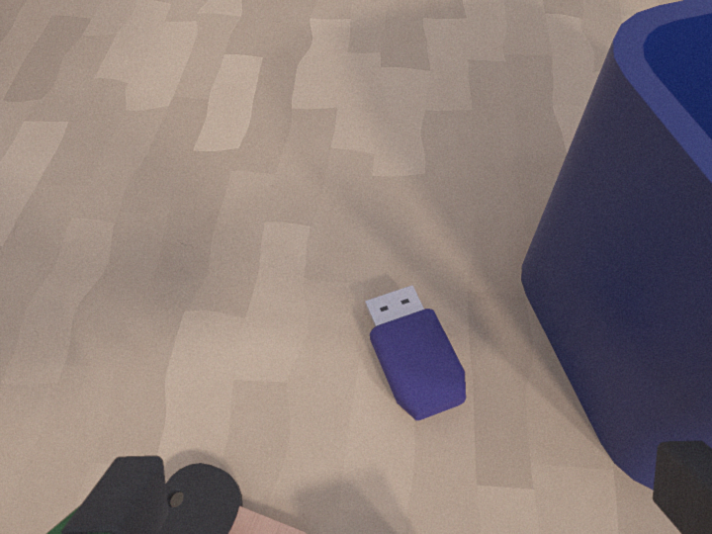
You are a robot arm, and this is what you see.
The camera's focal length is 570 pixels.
[request] hmm, the surface at (4, 280)... left of my hand or right? Return JSON.
[reply] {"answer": "left"}
[request] Does the hand's line of travel pass the key at a distance of 30 millimeters or less? Return JSON.
[reply] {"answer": false}
[request] Distance the end effector must still advance to draw even with the plug? Report lengths in millimetres. Return JSON.
[reply] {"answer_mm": 47}
[request] Give the fingertip-relative position of the surface at (11, 493), gripper frame. Report lengths in millimetres. Return JSON. Count right and up and forward as positive.
[reply] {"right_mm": -92, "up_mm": -25, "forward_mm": 35}
[request] In the image from the wrist camera, what shift lines the gripper up on the plug? Report lengths in millimetres. Return JSON. Count right and up as positive.
[reply] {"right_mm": 6, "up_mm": 5}
[request] gripper to the surface at (101, 53): go left or go right? Return JSON.
[reply] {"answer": "left"}
